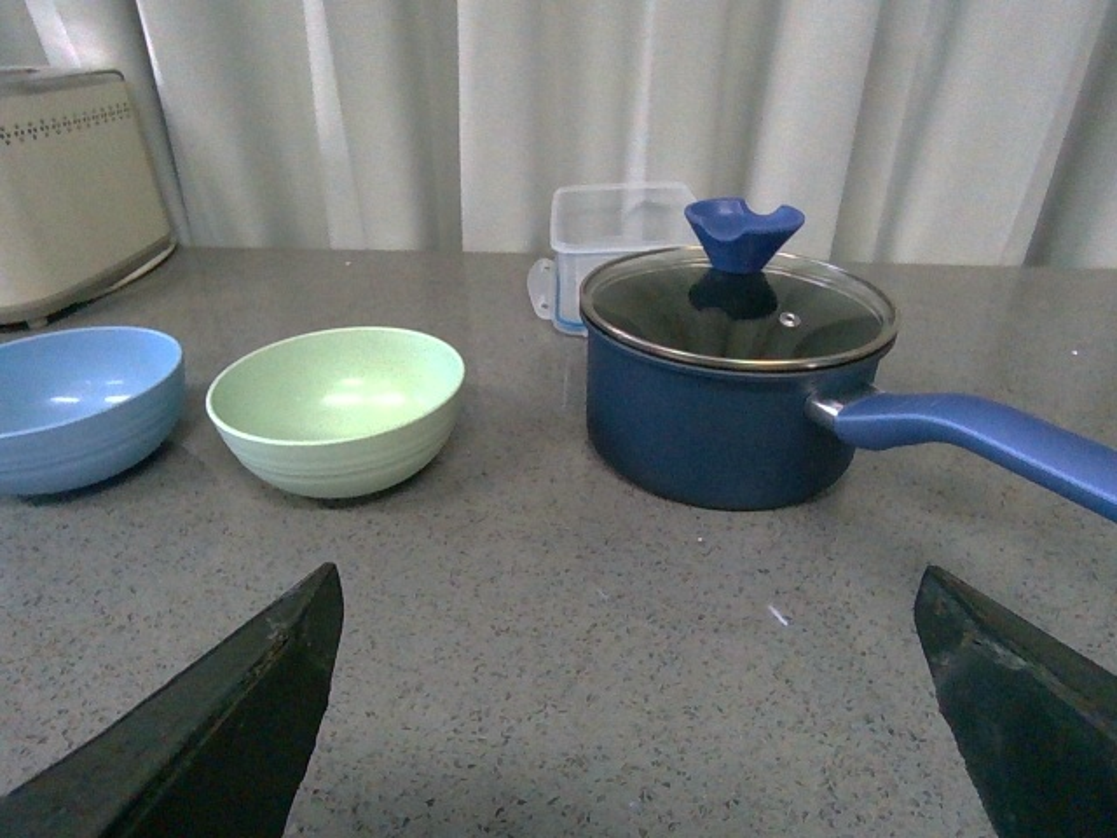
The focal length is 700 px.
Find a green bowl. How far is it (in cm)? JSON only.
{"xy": [339, 411], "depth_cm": 43.3}
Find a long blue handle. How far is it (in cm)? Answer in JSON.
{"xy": [1075, 467], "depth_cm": 23.6}
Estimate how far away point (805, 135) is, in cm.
66.9
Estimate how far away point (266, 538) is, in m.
0.350
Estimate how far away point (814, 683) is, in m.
0.274
